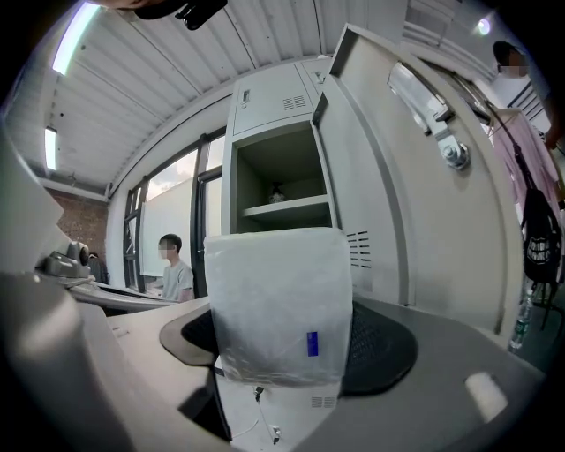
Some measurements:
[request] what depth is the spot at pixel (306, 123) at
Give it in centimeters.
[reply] approximately 30.9 cm
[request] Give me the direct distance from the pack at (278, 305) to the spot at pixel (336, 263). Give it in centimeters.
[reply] approximately 3.9 cm
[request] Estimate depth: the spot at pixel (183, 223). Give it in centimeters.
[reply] approximately 125.3 cm
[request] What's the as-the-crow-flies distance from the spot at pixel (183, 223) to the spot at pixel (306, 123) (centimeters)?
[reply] approximately 149.5 cm
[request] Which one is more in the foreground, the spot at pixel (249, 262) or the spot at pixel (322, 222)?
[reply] the spot at pixel (249, 262)
